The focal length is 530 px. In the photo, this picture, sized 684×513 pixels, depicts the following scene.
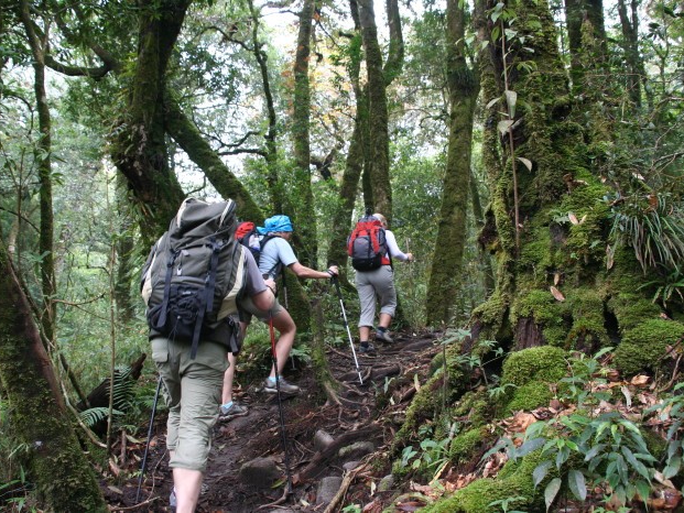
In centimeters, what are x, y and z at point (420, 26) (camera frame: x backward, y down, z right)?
(-1564, -678, 231)

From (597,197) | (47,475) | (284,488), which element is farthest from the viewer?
(284,488)

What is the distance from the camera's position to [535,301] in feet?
12.7

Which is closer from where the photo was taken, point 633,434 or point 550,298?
point 633,434

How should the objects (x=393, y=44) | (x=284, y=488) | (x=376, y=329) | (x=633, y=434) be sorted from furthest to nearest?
(x=393, y=44) → (x=376, y=329) → (x=284, y=488) → (x=633, y=434)

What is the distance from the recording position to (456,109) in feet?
37.2

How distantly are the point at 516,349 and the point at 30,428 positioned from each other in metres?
3.32

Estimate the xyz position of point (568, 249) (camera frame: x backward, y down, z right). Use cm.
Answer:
(-392, -5, 167)

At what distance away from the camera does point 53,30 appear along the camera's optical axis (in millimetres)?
9083

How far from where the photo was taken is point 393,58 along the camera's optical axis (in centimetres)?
1362

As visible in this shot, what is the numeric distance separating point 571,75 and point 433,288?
486 centimetres

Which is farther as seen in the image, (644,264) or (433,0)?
(433,0)

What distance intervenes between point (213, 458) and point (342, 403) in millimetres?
1491

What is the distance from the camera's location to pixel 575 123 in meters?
4.40

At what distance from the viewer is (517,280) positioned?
4173mm

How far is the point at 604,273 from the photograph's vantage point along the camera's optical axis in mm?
3682

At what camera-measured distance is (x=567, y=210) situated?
405cm

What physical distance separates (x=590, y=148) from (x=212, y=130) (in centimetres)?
1164

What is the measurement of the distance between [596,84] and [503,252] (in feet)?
10.8

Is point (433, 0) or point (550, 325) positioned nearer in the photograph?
point (550, 325)

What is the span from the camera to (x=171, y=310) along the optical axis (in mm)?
3612

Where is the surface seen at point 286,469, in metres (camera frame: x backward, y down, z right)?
(-4.76, 1.92, -0.50)

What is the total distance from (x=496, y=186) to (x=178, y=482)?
138 inches
